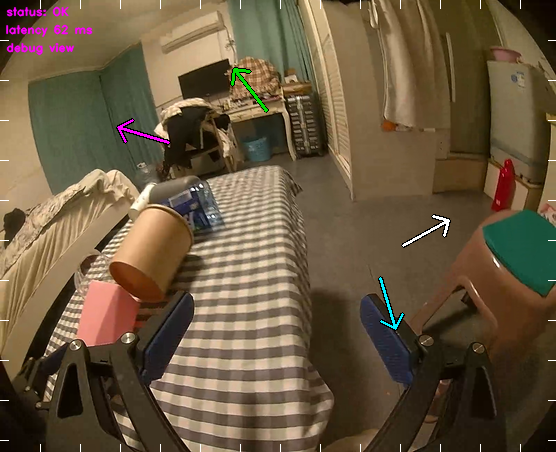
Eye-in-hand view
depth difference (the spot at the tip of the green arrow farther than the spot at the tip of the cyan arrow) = 192.6 centimetres.
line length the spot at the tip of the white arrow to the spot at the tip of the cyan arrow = 130.4 centimetres.
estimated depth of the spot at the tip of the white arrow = 96.2 centimetres.
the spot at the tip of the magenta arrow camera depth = 251.6 centimetres.
